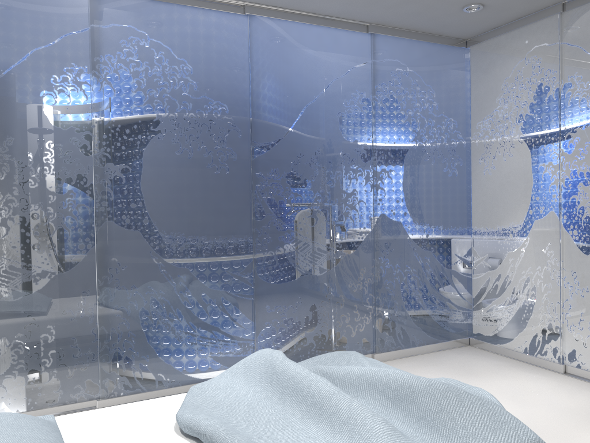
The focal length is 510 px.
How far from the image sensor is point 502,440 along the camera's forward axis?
1.71 m

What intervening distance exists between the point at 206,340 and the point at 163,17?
2219mm

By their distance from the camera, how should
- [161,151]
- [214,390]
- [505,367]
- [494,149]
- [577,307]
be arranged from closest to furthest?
[214,390]
[161,151]
[577,307]
[505,367]
[494,149]

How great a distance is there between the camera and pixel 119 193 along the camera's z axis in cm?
332

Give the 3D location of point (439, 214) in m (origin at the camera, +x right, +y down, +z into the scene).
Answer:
(1.27, -0.06, 4.47)

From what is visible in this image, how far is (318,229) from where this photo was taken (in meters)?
3.95

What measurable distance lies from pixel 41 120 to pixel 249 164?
137 centimetres

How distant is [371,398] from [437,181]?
2734 millimetres

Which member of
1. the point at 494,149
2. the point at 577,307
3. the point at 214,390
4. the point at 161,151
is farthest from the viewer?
the point at 494,149

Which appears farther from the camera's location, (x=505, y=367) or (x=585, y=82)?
(x=505, y=367)

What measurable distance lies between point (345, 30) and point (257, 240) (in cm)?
181

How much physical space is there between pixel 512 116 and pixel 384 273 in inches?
65.0

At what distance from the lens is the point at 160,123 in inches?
135

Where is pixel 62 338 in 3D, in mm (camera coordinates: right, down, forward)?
(-1457, 735, 3202)

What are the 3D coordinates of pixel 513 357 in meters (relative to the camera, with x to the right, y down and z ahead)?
(1.80, 1.13, 4.22)

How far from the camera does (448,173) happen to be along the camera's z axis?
14.8 feet

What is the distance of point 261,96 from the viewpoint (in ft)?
12.2

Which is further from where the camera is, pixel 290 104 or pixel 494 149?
pixel 494 149

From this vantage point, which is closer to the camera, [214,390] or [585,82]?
[214,390]

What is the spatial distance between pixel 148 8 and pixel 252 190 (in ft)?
4.57

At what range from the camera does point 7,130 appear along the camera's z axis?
3050 millimetres

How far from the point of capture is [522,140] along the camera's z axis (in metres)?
4.07

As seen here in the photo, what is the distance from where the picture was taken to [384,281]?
166 inches
